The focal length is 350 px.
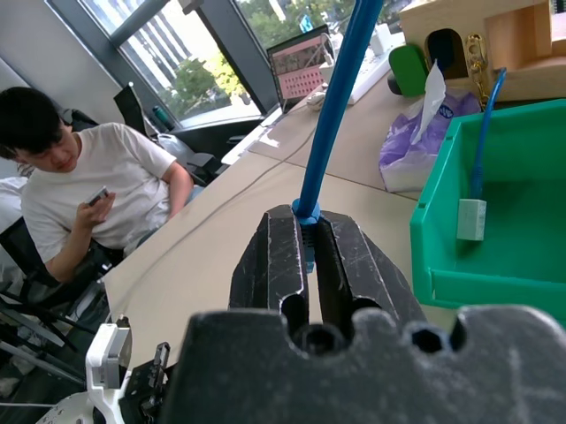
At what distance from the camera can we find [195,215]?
0.739m

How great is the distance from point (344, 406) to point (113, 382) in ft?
0.722

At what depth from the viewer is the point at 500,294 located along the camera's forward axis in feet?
0.736

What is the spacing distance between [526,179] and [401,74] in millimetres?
252

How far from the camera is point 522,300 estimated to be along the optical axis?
21.6cm

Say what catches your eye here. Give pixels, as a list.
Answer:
- blue cable [331, 105]

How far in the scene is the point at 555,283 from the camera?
202mm

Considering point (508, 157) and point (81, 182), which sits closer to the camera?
point (508, 157)

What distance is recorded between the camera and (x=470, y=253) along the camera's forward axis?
0.283m

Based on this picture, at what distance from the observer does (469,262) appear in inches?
10.98

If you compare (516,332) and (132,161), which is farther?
(132,161)

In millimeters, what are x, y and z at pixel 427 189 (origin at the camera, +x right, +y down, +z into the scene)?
(119, -17, 276)

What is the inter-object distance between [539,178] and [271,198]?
37.9cm

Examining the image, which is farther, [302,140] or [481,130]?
[302,140]

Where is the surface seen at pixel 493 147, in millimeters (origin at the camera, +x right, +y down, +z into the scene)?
(197, -57, 315)

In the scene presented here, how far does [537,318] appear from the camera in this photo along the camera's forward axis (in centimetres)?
6.0

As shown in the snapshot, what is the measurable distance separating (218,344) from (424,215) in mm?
230

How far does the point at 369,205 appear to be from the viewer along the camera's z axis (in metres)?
0.418
